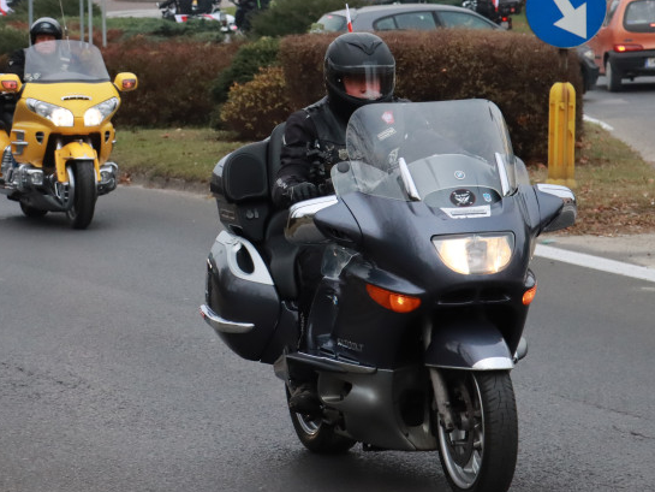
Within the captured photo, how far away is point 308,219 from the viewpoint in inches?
242

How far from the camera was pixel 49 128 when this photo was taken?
47.1ft

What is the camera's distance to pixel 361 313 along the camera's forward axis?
20.1 feet

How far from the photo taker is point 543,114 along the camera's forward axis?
1679 centimetres

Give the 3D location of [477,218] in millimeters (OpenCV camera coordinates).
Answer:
(502, -93, 5871)

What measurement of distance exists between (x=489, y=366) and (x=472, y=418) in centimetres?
35

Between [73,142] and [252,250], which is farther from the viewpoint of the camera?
[73,142]

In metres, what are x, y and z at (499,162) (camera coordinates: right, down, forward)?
(0.59, -0.29, 6.08)

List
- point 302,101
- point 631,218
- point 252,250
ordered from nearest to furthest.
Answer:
point 252,250 → point 631,218 → point 302,101

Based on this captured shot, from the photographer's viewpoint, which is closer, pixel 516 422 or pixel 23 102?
pixel 516 422

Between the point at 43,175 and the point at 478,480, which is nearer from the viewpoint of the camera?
the point at 478,480

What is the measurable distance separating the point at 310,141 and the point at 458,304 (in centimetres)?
113

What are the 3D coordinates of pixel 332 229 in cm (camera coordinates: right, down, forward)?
(2, -6, 605)

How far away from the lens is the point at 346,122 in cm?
677

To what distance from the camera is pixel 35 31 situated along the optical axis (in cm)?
1517

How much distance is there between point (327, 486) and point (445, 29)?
11311 mm

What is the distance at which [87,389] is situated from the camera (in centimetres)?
847

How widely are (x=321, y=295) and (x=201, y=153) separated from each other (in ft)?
40.2

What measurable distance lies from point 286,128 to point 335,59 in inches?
13.3

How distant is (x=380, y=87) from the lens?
664 cm

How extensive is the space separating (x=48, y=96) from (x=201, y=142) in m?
5.53

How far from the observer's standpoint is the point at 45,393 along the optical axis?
8.39 metres

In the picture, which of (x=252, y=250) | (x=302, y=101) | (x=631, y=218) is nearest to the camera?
(x=252, y=250)
